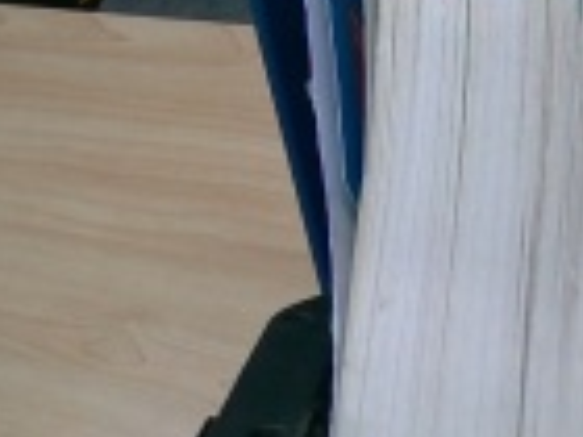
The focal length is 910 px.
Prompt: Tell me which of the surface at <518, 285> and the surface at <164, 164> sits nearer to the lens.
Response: The surface at <518, 285>

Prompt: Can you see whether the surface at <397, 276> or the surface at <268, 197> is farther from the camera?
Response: The surface at <268, 197>

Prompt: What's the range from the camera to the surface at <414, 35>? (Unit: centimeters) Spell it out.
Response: Nine centimetres

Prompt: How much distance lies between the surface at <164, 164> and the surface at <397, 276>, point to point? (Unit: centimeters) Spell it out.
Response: Thirty-eight centimetres

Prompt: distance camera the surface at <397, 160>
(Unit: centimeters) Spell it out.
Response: Eight centimetres

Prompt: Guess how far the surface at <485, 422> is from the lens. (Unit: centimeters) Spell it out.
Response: Seven centimetres

